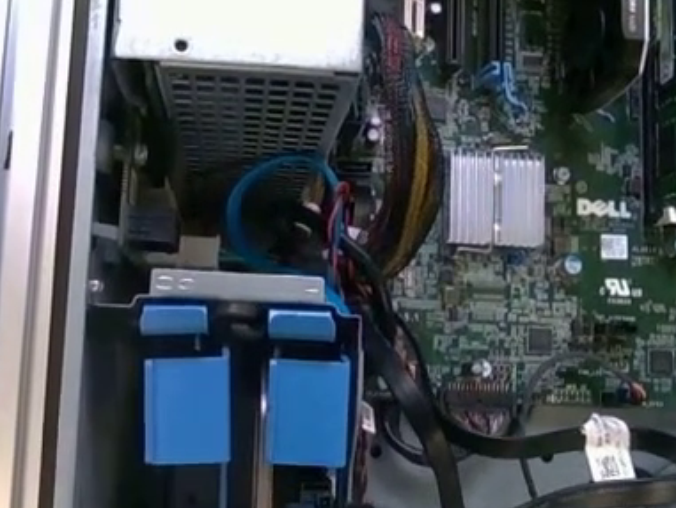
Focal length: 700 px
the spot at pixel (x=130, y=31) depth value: 17.3 cm
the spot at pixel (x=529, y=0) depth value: 35.3 cm
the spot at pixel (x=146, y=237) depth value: 18.9 cm
